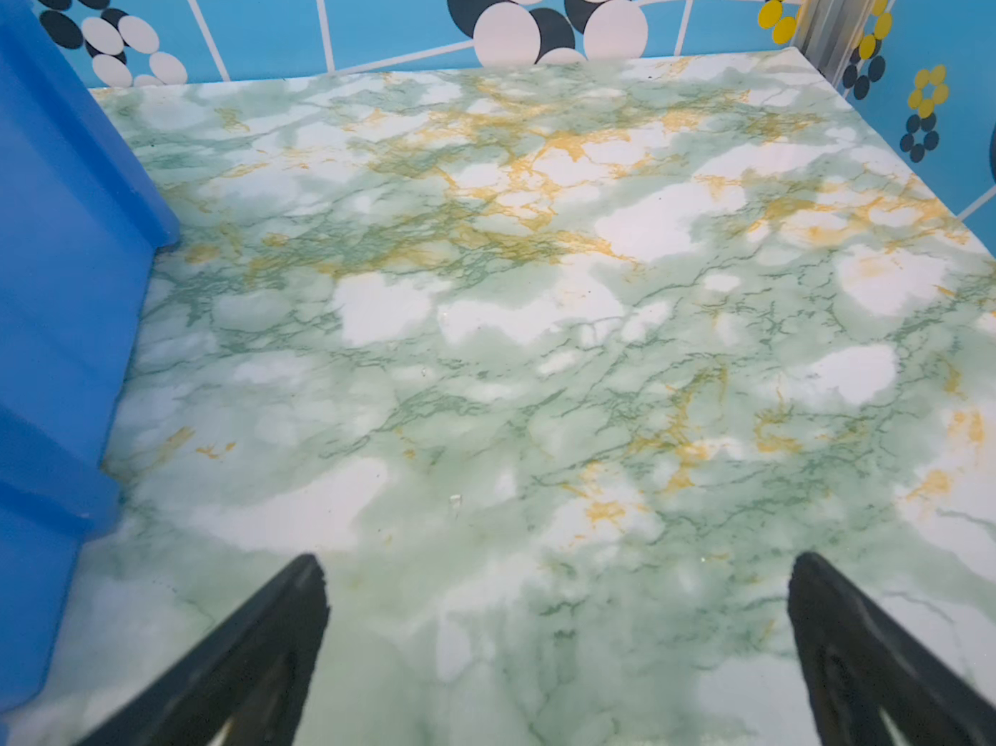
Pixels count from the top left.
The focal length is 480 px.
how far is the bright blue rectangular plastic bin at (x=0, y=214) away from the gripper tips
Report lengths in cm. Round it.
20 centimeters.
